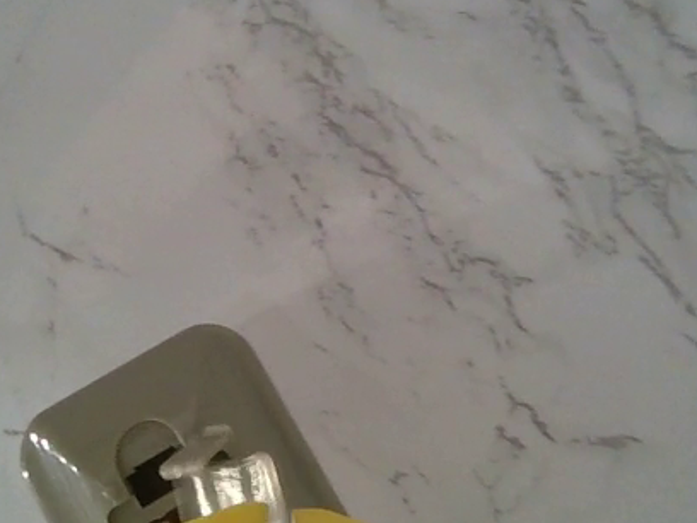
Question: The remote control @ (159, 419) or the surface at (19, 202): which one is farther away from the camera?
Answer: the surface at (19, 202)

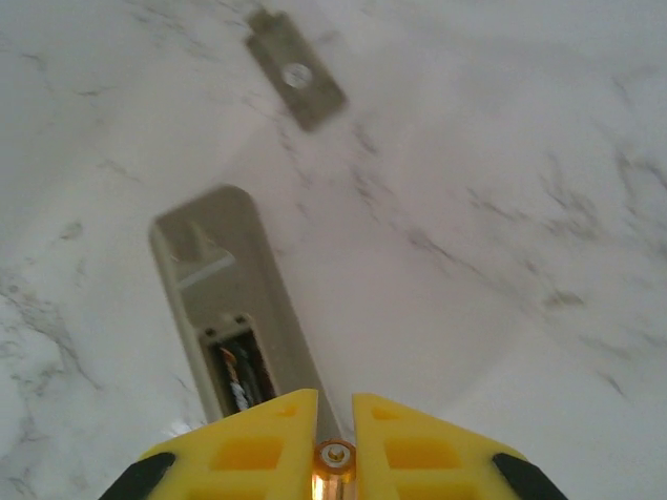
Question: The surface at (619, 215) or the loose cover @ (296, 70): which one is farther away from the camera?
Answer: the loose cover @ (296, 70)

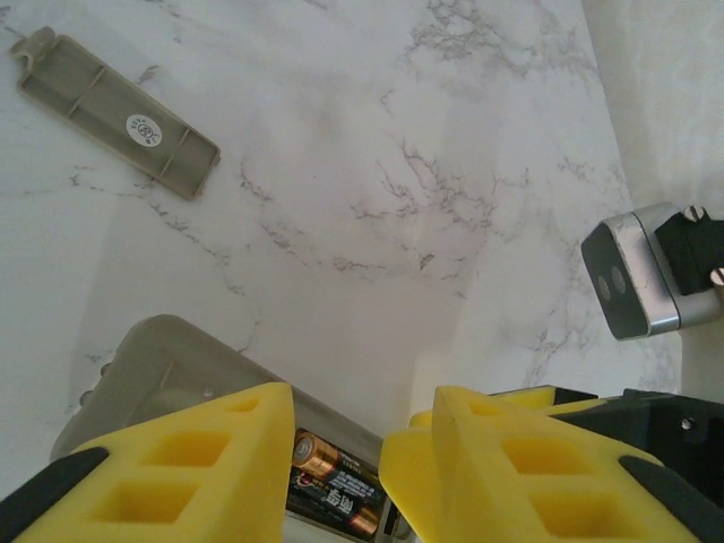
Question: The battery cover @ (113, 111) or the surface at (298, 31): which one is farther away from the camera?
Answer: the surface at (298, 31)

